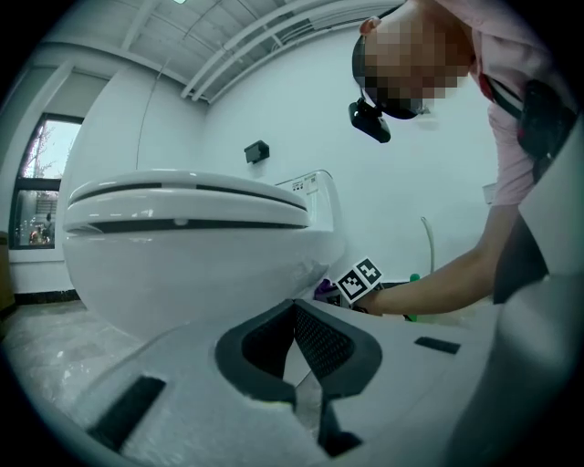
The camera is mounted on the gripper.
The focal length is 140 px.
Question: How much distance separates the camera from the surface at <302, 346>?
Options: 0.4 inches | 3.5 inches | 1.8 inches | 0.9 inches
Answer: 3.5 inches

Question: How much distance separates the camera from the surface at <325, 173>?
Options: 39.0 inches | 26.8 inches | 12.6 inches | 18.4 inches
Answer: 18.4 inches

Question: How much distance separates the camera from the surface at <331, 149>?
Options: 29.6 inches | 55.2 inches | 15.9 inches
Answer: 29.6 inches

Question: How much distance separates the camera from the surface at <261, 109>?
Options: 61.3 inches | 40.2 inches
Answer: 40.2 inches

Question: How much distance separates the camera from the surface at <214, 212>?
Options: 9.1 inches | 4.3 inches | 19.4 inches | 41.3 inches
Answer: 4.3 inches

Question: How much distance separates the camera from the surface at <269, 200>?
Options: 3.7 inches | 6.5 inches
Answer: 6.5 inches

